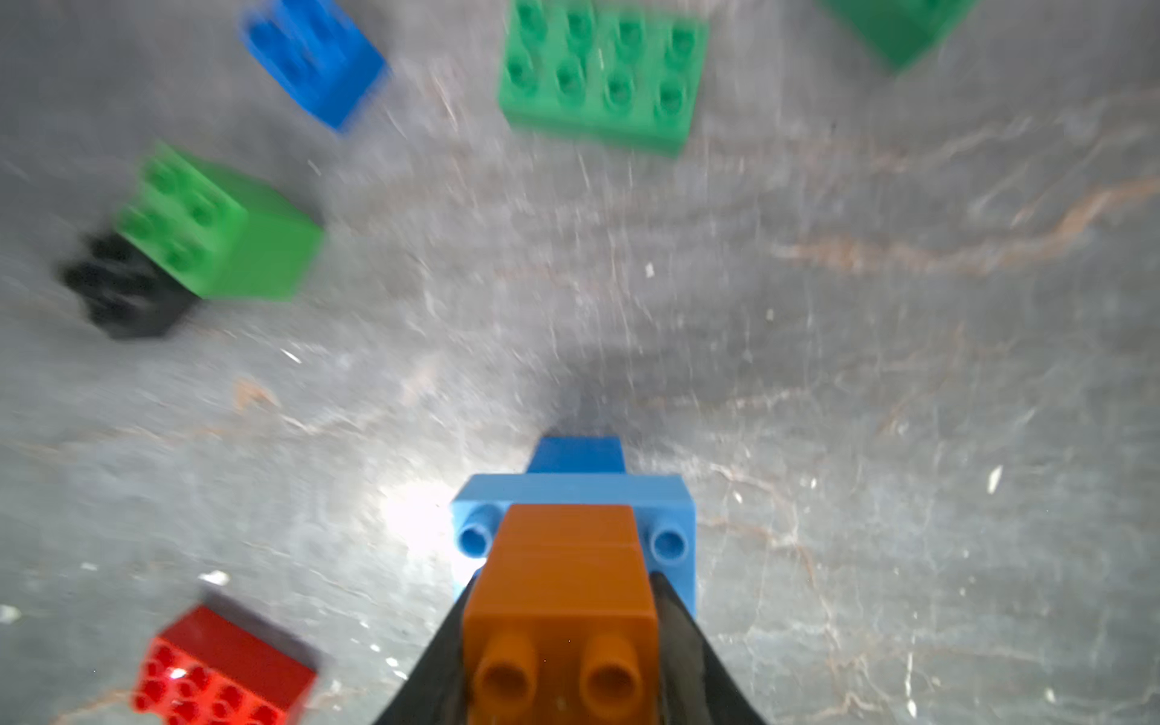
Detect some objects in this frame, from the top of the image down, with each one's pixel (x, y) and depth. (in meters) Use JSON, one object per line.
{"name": "blue toy brick", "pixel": [313, 50], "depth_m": 0.136}
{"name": "green toy brick", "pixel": [629, 76], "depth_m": 0.126}
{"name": "green toy brick", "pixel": [220, 231], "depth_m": 0.127}
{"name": "black toy brick", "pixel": [122, 292], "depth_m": 0.151}
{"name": "blue toy brick", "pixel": [663, 507], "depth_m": 0.104}

